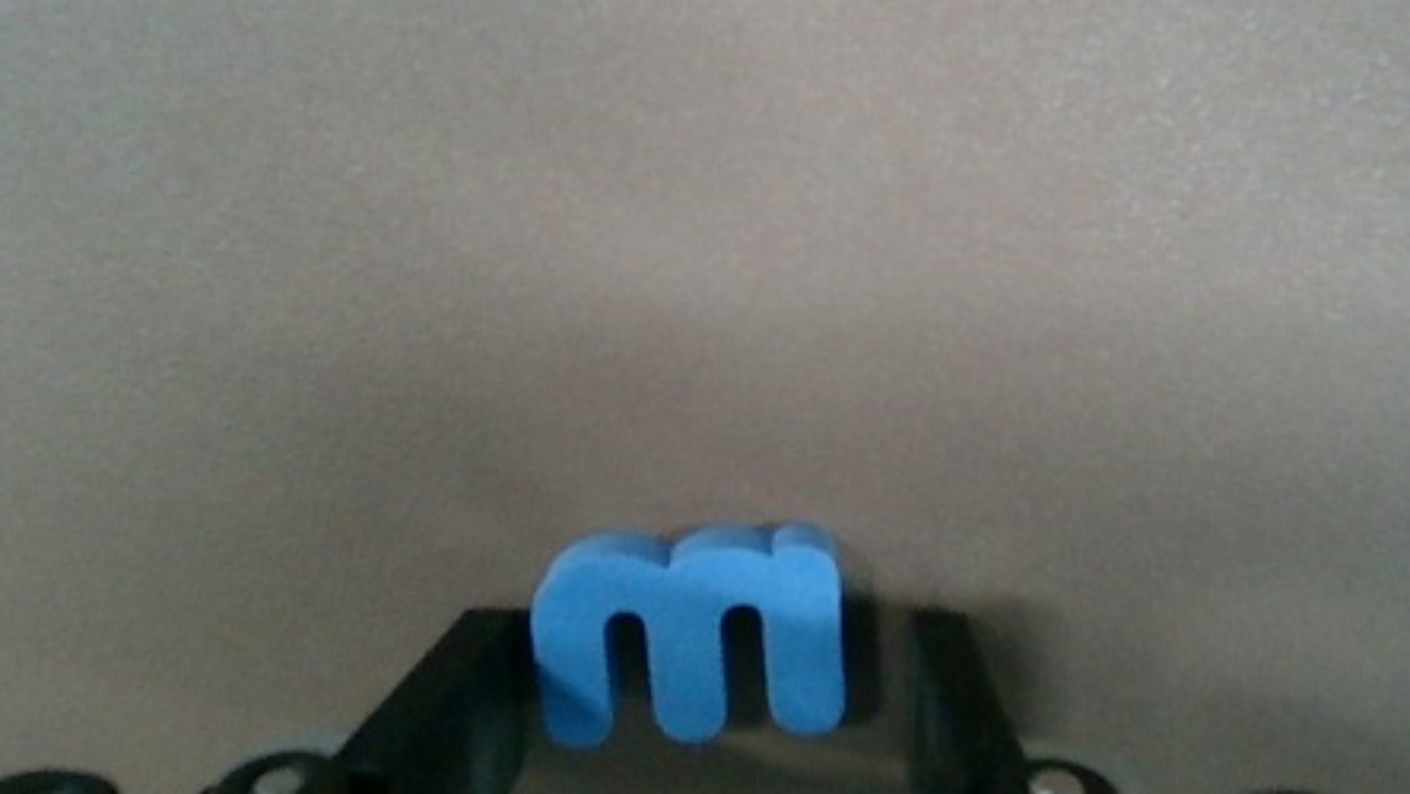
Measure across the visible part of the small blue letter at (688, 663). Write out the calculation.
Actual size ≈ 2.4 cm
Edges: (682, 539), (692, 742)
Apparent size = √((692 - 682)² + (742 - 539)²) = 203 px
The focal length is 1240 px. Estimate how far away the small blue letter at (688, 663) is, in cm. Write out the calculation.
Distance from the camera = focal length · actual size / apparent size = 1240 · 2.4 / 203 = 14.7 cm
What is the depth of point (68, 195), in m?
0.14
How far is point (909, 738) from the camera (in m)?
0.15
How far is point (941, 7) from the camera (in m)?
0.14
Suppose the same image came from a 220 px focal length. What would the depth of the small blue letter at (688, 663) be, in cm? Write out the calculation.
Distance from the camera = focal length · actual size / apparent size = 220 · 2.4 / 203 = 2.6 cm
